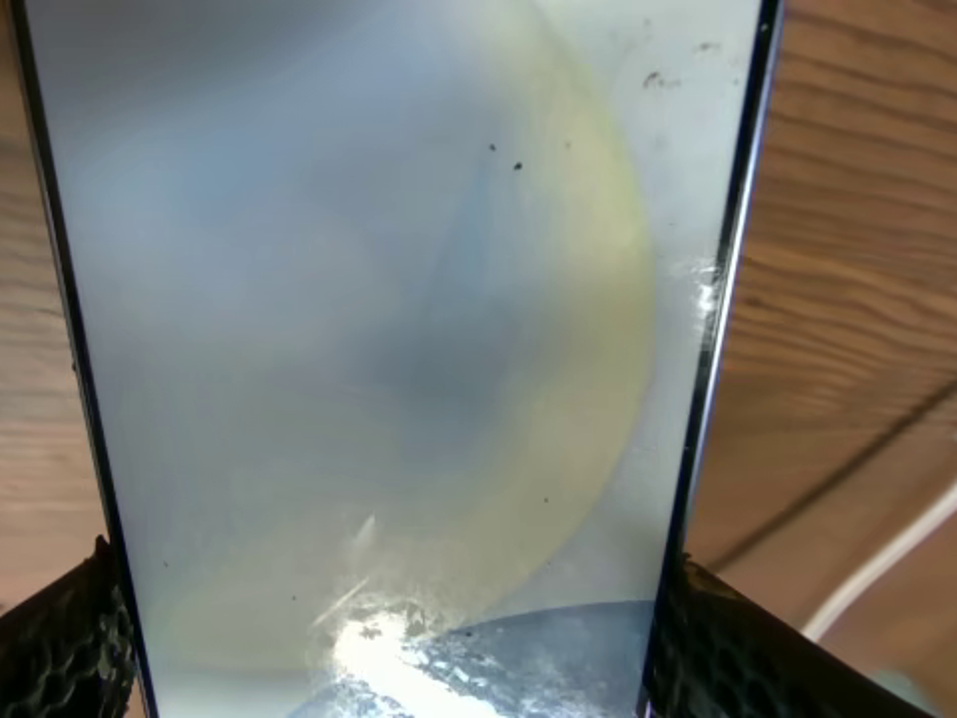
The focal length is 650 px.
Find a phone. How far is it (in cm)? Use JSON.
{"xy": [393, 196], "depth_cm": 6.5}
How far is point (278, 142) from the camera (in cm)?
6.3
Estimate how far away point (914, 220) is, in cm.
23.5
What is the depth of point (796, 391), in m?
0.280
